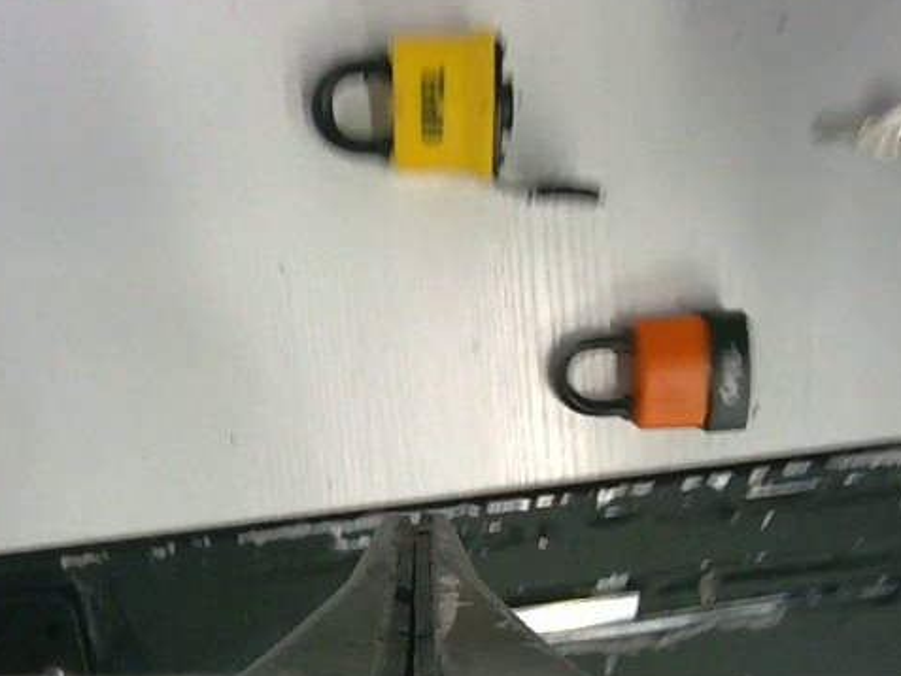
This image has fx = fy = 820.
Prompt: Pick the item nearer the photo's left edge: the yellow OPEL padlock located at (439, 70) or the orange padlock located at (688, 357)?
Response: the yellow OPEL padlock

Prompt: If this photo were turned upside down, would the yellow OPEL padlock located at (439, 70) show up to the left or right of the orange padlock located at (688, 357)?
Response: right

